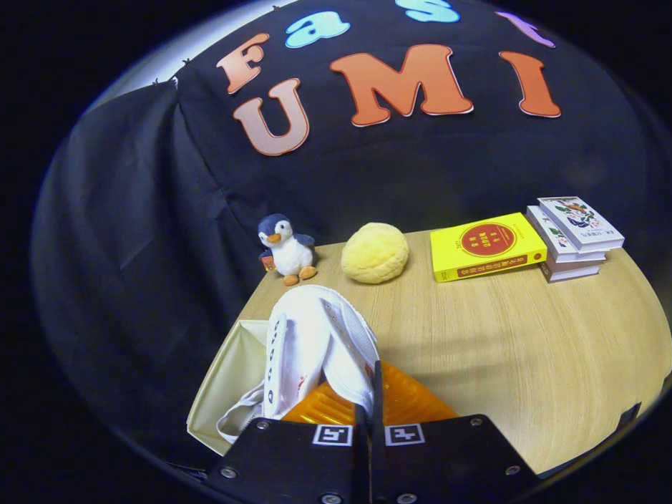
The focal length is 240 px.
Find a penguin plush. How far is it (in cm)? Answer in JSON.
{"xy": [285, 248], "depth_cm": 64.4}
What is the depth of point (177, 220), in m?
0.756
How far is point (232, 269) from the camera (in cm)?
99.6
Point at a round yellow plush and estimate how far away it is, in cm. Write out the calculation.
Location: (375, 253)
Opposite edges: (341, 253), (408, 253)
Span in pixels = 408 − 341 = 67 px
True span ≈ 15.9 cm
Depth = focal length × true span ÷ span in pixels = 240 × 15.9 ÷ 67 = 57.0 cm
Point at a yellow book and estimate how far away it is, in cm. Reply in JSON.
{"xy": [485, 246], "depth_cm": 50.1}
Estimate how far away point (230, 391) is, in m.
0.288
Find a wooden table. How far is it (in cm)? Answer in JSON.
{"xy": [533, 337], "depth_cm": 33.6}
